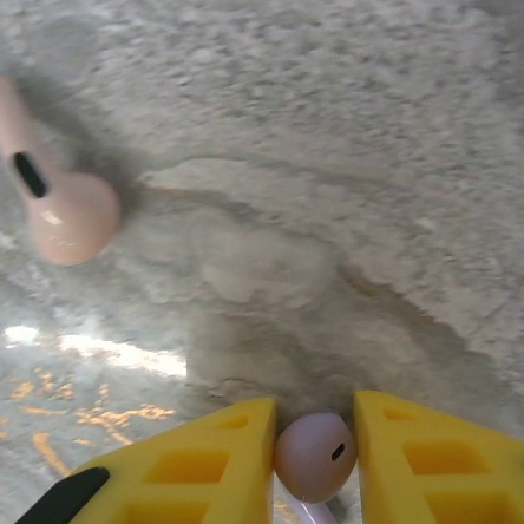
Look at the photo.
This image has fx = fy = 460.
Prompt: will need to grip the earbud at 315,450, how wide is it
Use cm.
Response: 1.6 cm.

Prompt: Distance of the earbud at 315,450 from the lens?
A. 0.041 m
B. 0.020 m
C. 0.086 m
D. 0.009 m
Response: C

